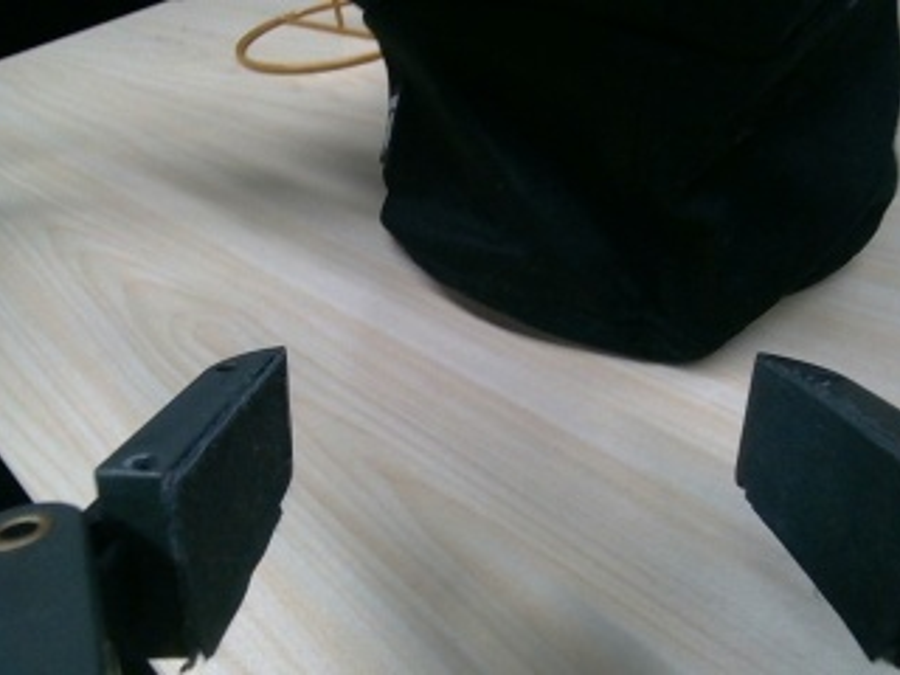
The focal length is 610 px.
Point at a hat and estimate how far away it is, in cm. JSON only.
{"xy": [645, 170], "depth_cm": 14.4}
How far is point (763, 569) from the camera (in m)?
0.132
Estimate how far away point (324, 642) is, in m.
0.134
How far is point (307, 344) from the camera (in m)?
0.208
